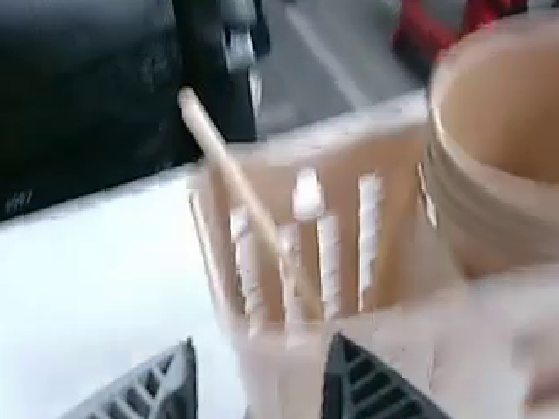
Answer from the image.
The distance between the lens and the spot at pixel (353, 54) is 1.639 meters.
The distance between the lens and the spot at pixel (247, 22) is 0.662 meters.
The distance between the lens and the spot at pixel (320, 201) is 0.250 meters.
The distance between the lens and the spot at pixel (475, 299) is 0.199 meters.
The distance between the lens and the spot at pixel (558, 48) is 0.225 meters.
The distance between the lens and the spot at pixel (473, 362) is 0.225 meters.
